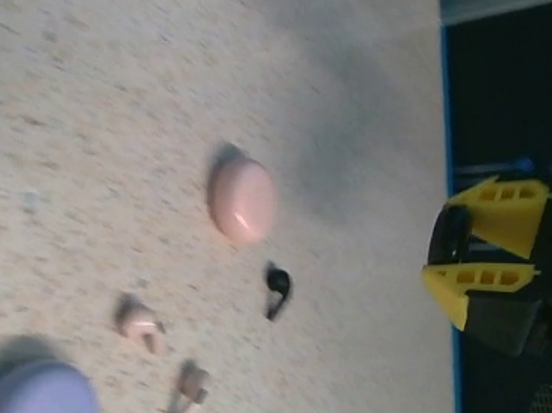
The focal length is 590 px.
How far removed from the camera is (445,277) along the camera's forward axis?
1.147 ft

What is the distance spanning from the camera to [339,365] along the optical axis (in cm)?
46.2

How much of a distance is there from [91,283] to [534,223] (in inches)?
10.54

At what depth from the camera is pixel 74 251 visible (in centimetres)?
24.3

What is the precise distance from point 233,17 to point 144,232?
0.161m

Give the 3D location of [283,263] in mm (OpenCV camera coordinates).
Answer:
(5, 38, 398)

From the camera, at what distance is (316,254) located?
44.3 centimetres

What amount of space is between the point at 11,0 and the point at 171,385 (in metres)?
0.189

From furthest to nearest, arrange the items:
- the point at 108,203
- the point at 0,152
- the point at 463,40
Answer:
the point at 463,40 → the point at 108,203 → the point at 0,152

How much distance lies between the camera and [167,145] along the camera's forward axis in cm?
30.2

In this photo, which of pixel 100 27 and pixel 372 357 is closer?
pixel 100 27

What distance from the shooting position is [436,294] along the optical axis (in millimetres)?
357

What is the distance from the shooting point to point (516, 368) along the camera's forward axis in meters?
0.777

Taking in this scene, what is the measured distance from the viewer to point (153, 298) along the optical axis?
28.4 cm

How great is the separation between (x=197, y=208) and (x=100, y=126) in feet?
0.257

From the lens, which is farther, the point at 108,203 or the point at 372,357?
the point at 372,357

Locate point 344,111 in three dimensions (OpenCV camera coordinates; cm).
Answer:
(5.8, -8.2, 51.2)

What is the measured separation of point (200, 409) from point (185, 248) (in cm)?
8.4

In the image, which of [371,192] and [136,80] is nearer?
[136,80]

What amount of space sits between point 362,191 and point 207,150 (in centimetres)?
23.1

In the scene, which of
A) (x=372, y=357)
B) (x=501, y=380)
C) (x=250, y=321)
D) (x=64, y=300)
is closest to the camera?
(x=64, y=300)

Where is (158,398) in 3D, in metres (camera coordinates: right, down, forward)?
(-0.057, 0.092, 0.281)

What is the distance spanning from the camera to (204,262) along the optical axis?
1.055 feet
